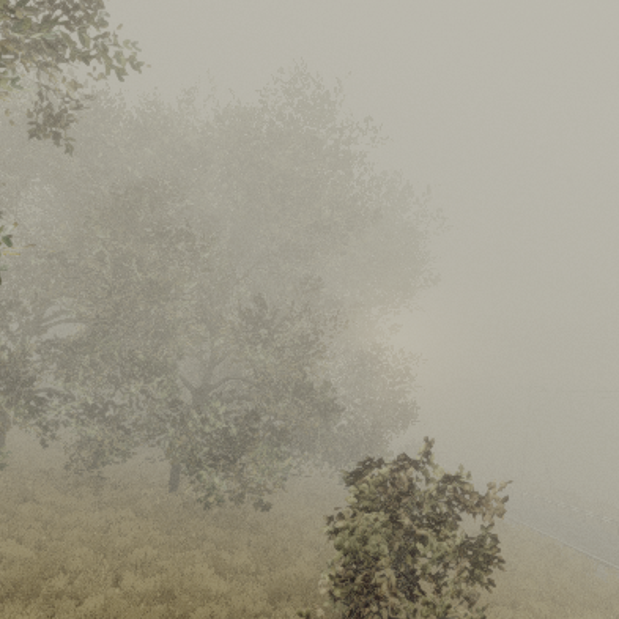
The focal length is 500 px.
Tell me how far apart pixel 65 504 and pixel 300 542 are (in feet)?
22.6

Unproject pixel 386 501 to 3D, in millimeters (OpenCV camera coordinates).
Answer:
(1486, 3514, 9630)

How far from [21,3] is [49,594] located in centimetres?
951

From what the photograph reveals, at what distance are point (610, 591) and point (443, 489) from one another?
10669mm

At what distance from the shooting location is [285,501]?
2191 centimetres

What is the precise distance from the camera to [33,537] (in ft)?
41.4

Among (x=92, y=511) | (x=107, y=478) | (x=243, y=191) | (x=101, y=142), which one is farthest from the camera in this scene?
(x=243, y=191)

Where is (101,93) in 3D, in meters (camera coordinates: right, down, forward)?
(-7.40, -7.86, 18.20)

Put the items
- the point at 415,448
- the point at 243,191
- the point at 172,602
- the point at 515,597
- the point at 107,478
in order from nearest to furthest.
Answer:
the point at 172,602 → the point at 515,597 → the point at 107,478 → the point at 243,191 → the point at 415,448

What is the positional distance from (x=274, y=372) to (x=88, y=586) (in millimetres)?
8619

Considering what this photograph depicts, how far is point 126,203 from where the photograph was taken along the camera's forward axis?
50.6ft

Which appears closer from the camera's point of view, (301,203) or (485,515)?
(485,515)

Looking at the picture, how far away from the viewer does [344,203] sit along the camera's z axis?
63.1 ft

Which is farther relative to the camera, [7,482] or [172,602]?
[7,482]

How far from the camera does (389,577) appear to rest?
8.65 meters

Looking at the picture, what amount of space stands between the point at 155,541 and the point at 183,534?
2409 mm

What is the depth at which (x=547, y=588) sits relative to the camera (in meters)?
14.9

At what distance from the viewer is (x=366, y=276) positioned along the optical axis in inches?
1112

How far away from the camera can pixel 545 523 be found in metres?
30.9

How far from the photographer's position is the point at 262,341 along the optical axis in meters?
17.9

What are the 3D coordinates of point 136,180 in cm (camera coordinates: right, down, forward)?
(-612, -473, 1829)

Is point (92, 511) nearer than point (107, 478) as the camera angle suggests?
Yes
